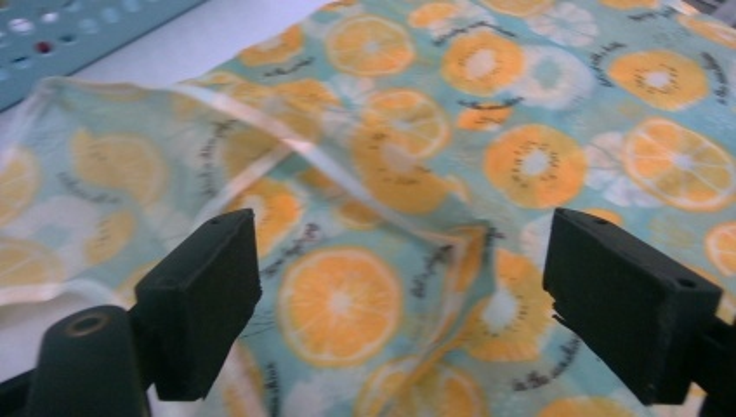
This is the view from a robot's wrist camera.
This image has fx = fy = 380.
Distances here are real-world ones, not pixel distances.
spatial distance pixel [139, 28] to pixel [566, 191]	0.292 m
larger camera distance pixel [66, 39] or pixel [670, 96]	pixel [66, 39]
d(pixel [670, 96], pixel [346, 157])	0.174 m
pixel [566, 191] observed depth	0.176 m
